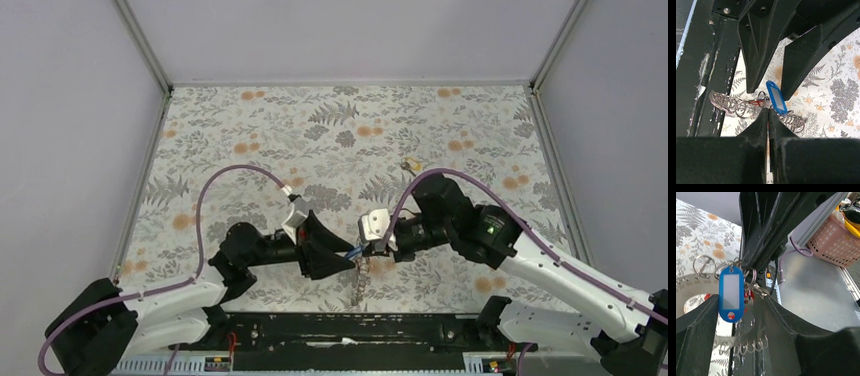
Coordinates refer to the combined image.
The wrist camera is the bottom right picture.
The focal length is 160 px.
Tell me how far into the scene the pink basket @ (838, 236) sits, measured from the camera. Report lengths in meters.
Roughly 0.690 meters from the viewpoint.
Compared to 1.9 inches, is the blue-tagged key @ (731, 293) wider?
no
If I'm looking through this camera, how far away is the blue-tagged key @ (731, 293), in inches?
Somewhere near 5.6 inches.
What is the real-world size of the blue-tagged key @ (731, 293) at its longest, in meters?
It's about 0.049 meters long.
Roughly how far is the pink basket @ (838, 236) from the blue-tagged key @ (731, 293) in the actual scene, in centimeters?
Somewhere around 70.9 centimeters.
